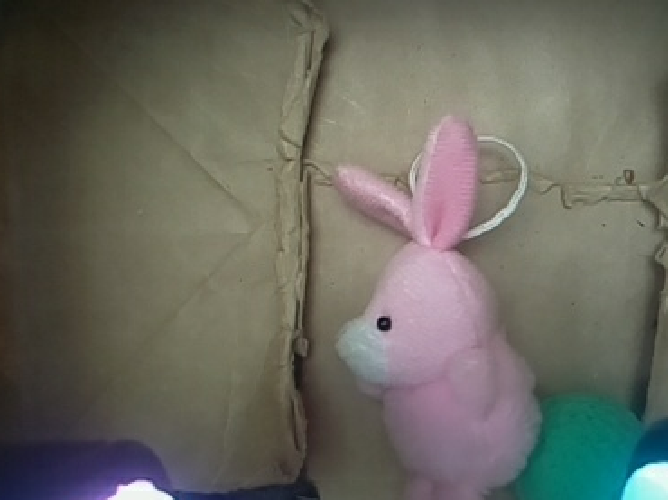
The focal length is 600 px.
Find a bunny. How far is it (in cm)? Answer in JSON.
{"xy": [428, 351], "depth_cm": 14.0}
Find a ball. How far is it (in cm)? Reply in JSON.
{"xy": [567, 486], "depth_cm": 14.5}
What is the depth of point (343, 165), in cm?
16.7
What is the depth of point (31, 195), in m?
0.169
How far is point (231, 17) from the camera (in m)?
0.161
